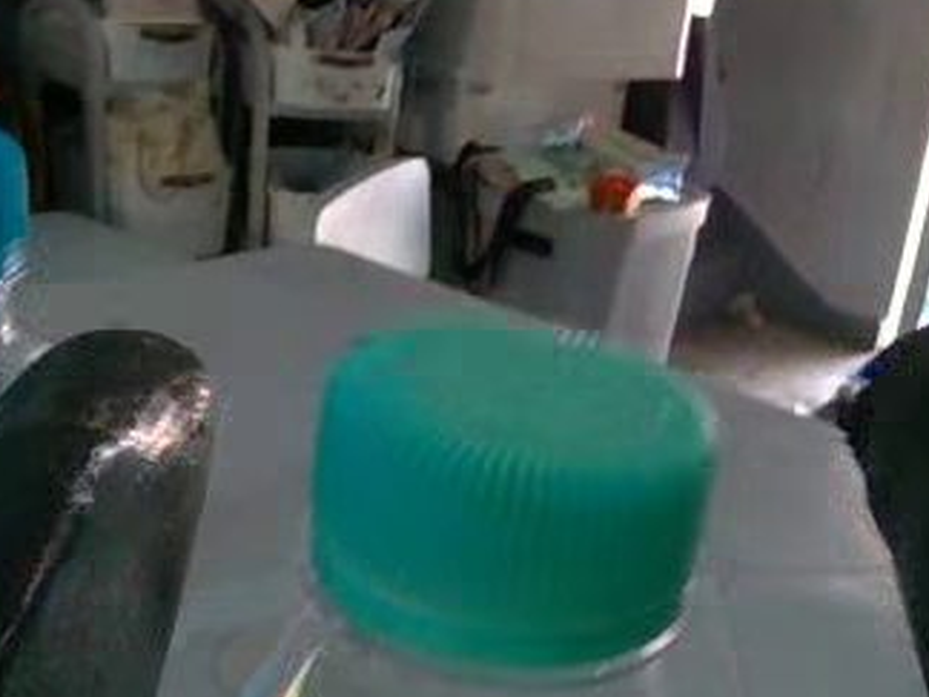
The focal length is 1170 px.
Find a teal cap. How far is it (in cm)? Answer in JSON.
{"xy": [514, 486], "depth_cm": 7.9}
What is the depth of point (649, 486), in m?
0.08
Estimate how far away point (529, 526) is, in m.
0.08
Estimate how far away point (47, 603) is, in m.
0.06
